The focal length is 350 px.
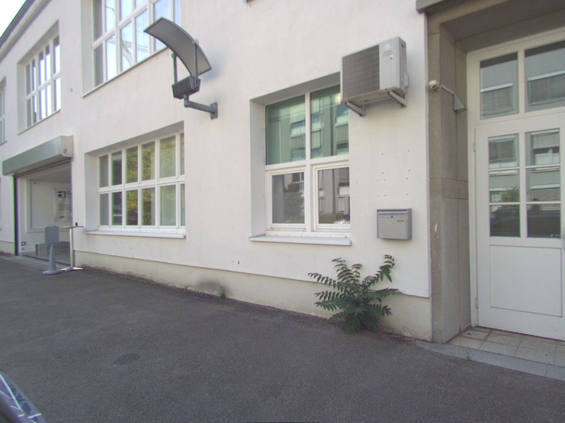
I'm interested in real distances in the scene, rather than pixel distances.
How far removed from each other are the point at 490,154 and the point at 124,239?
7444 mm

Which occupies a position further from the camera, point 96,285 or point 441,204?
point 96,285

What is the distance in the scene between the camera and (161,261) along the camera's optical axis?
280 inches

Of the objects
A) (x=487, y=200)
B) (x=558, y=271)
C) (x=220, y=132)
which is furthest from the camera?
(x=220, y=132)

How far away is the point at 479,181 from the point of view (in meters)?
4.13

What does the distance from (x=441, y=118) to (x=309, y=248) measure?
7.13ft

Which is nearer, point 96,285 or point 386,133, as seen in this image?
point 386,133

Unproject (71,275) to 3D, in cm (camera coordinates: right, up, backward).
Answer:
(-511, -152, -860)

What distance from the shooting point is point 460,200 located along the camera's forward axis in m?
3.85

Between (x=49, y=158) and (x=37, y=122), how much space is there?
11.9 feet

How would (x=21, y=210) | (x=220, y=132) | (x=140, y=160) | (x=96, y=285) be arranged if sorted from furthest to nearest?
(x=21, y=210) → (x=140, y=160) → (x=96, y=285) → (x=220, y=132)

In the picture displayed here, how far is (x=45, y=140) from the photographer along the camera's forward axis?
11.8m

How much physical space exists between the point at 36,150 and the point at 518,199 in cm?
1305

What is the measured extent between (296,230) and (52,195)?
14408 mm

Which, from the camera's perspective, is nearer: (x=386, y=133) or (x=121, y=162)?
(x=386, y=133)

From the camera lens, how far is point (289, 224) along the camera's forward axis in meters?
5.39

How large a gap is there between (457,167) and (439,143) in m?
0.39

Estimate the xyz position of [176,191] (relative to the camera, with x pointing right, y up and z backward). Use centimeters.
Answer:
(-225, 41, -745)

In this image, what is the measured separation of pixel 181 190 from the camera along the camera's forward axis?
7266 mm

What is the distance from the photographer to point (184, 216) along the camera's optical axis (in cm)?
653

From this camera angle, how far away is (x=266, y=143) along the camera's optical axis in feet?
18.6

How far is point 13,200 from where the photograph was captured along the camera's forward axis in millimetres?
14442

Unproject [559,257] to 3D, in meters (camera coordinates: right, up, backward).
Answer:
(2.88, -0.46, -3.64)
